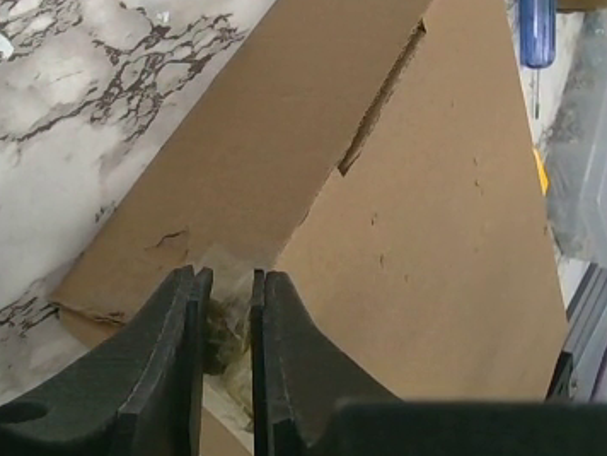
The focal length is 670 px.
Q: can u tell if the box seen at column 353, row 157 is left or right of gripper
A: right
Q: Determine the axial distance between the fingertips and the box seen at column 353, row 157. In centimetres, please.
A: 4
